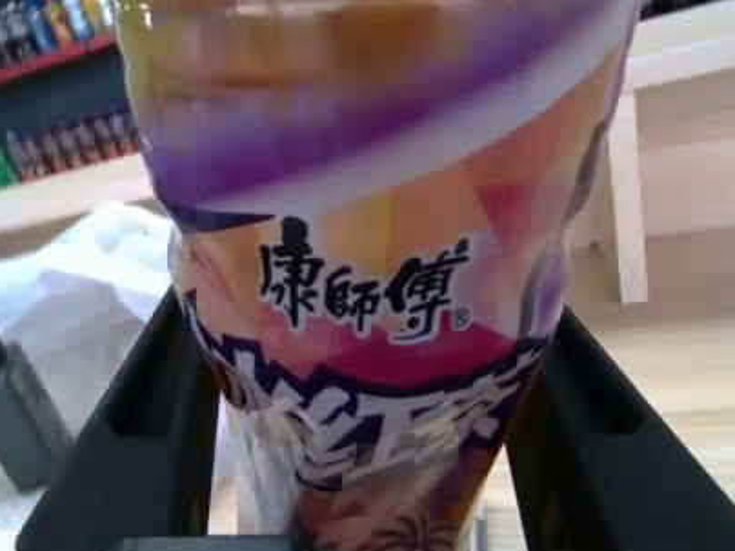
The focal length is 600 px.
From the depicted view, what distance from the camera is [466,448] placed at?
90 millimetres

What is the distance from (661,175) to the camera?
0.499 m

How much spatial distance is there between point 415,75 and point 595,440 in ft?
0.179

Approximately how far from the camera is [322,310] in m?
0.070

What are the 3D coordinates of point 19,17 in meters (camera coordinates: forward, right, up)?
(1.683, -1.038, 0.771)

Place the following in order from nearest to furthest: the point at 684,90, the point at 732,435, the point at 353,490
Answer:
1. the point at 353,490
2. the point at 732,435
3. the point at 684,90

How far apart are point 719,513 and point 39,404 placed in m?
0.453

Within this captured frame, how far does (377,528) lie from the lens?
9.6 centimetres

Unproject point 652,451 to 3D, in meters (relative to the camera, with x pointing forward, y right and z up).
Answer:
(0.081, 0.036, -0.023)

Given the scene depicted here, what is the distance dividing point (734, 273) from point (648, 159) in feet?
0.350

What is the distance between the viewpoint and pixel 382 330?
72 millimetres

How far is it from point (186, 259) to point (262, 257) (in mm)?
14

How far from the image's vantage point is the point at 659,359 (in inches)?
15.67

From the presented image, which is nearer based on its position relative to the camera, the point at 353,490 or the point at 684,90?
the point at 353,490

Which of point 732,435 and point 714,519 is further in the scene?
point 732,435

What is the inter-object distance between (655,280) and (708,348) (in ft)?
0.292

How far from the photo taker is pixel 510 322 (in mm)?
76

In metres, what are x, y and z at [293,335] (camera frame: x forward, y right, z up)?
(0.072, -0.009, -0.007)

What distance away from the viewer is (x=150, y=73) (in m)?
0.061

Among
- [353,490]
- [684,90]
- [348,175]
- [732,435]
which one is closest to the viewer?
[348,175]

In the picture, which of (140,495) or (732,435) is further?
(732,435)

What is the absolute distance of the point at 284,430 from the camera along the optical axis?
0.083 m

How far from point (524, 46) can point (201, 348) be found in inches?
2.35
